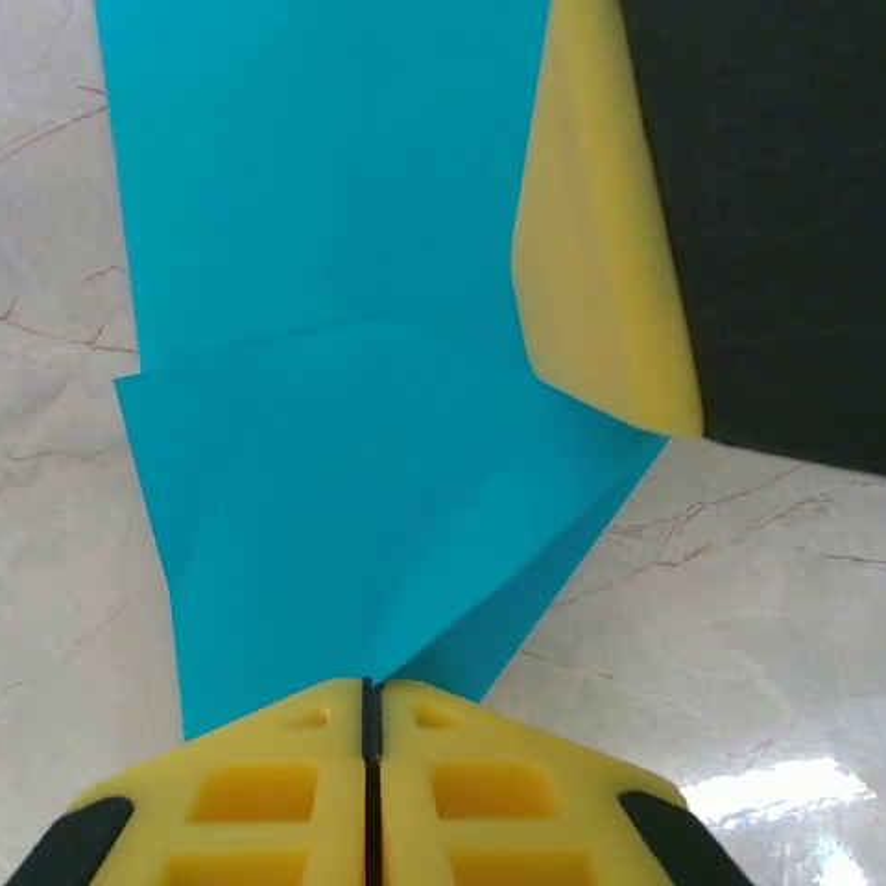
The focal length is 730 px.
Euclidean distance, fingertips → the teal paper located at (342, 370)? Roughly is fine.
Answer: 0.05 m
